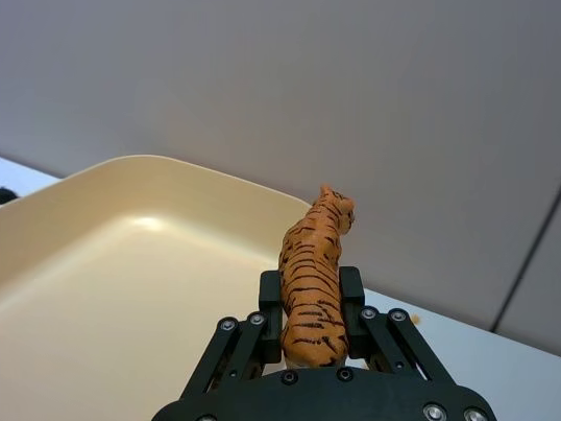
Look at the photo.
Question: So how far away from us is the point at (463, 271) in this picture? (in cm)
Answer: about 37.1 cm

Question: How far away from the viewer does the point at (40, 288) sit? (in cm)
Answer: about 37.9 cm

Question: What's the as-the-crow-flies distance from the point at (440, 329) to the point at (390, 0)? (in cm)
Answer: about 28.7 cm

Question: Which is more close to camera, the point at (440, 329) or the point at (82, 395)?
Answer: the point at (82, 395)

